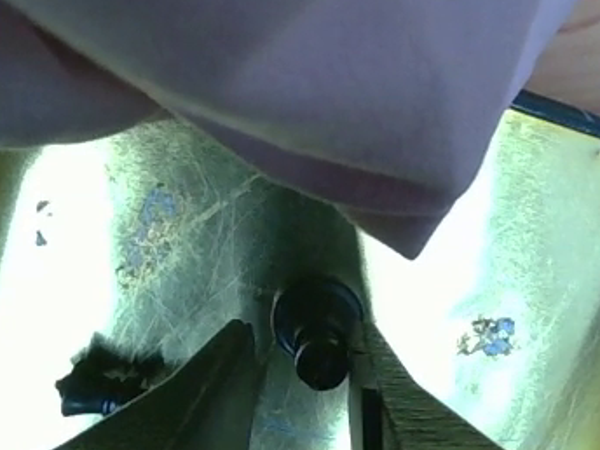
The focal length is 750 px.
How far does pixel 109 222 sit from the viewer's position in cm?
15.9

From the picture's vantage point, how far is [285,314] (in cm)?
15.9

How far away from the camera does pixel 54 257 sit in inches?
6.31

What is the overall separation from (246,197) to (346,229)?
2.2cm

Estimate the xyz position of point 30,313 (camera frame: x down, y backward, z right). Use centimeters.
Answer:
(1.9, -16.3, -5.8)

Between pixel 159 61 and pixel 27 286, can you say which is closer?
pixel 159 61

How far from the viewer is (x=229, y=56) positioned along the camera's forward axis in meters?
0.070

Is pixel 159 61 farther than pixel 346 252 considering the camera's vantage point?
No

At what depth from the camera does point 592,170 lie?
0.160m

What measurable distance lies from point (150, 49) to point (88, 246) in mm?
99

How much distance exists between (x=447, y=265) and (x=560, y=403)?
0.145ft

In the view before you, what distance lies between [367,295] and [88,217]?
0.202 ft

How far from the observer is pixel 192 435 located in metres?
0.088

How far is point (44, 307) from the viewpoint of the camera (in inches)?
6.41

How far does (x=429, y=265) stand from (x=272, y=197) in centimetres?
3.7

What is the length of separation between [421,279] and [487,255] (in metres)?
0.015

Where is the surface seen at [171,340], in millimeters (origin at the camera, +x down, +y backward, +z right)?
(26, -166, -28)

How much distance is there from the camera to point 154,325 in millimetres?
165

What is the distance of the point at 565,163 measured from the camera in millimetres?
159

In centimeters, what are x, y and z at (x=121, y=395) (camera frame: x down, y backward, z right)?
(3.6, -15.9, -3.7)
